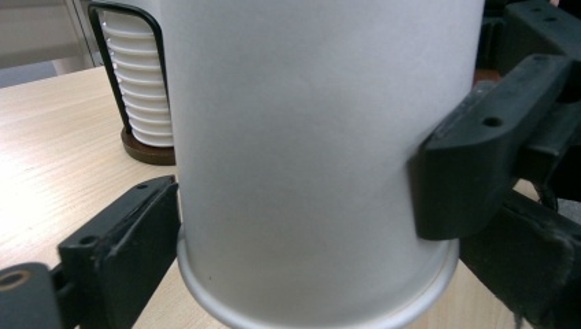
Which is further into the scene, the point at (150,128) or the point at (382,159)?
the point at (150,128)
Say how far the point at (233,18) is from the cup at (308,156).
2.2 centimetres
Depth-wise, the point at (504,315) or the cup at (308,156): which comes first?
the cup at (308,156)
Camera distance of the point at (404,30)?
4.1 centimetres
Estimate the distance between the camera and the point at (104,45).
22.9 centimetres
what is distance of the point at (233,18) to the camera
4.1 centimetres
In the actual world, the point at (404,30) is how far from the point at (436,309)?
18.0 centimetres
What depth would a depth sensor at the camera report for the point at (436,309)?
17.1 centimetres
